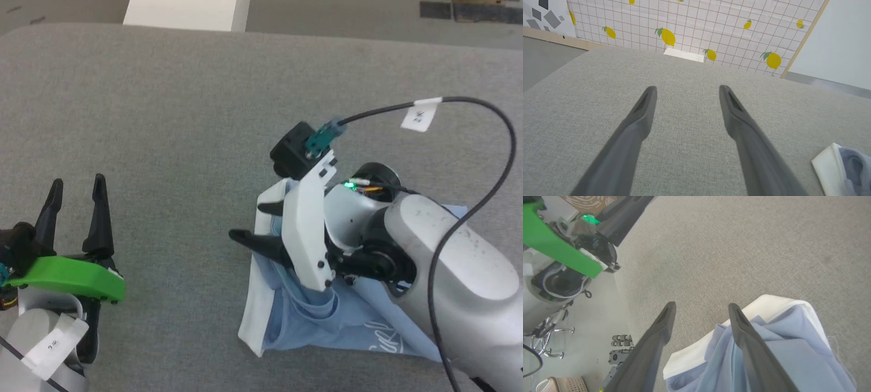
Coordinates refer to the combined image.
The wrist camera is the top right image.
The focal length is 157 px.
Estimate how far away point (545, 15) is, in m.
0.92
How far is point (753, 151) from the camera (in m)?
0.06
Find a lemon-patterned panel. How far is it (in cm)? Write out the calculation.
Location: (702, 7)
Edge pixels: (575, 23), (812, 23)
Size in the image = 812 - 575 = 237 px
Physical size ≈ 126.7 cm
Distance from the camera = focal length × physical size / size in the image = 157 × 126.7 / 237 = 83.9 cm
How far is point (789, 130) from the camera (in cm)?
23.5
